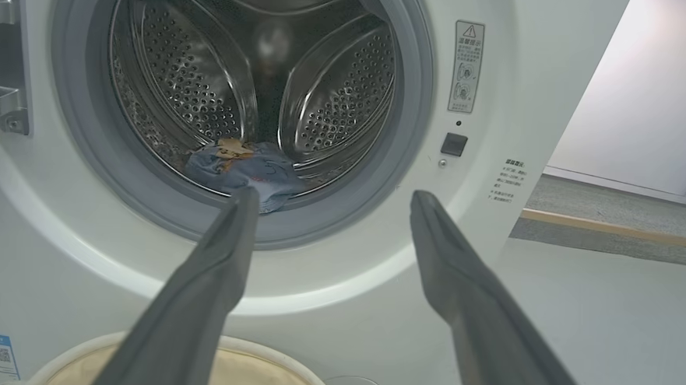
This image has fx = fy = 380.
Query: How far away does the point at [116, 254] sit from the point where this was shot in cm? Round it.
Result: roughly 41 cm
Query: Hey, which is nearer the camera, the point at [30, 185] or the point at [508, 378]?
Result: the point at [508, 378]
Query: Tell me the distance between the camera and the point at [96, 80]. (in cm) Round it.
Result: roughly 33 cm
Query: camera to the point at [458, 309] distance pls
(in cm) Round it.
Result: roughly 7 cm
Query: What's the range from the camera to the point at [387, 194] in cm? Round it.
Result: roughly 40 cm
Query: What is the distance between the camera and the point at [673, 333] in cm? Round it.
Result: roughly 105 cm
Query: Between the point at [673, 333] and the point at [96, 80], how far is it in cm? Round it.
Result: roughly 142 cm
